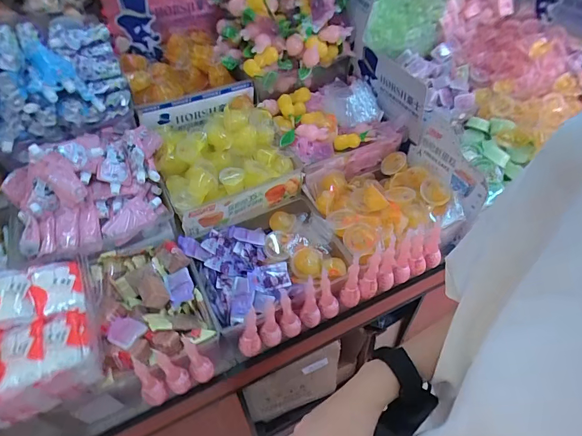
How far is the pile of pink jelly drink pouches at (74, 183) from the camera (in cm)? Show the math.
Opposite edges: (2, 191), (154, 161)
Real span ≈ 31.4 cm
Span in the image = √((154 - 2)² + (191 - 161)²) = 155 px
Focal length ≈ 380 px
Distance from the camera = focal length × real span / span in the image = 380 × 31.4 / 155 = 77.0 cm
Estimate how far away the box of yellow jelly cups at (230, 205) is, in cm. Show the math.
Opposite edges: (200, 92), (248, 220)
Real span ≈ 31.9 cm
Span in the image = √((248 - 200)² + (220 - 92)²) = 137 px
Distance from the camera = focal length × real span / span in the image = 380 × 31.9 / 137 = 88.5 cm
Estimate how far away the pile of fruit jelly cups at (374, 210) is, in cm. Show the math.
Opposite edges: (334, 230), (435, 176)
Real span ≈ 27.8 cm
Span in the image = √((435 - 334)² + (230 - 176)²) = 115 px
Distance from the camera = focal length × real span / span in the image = 380 × 27.8 / 115 = 91.9 cm
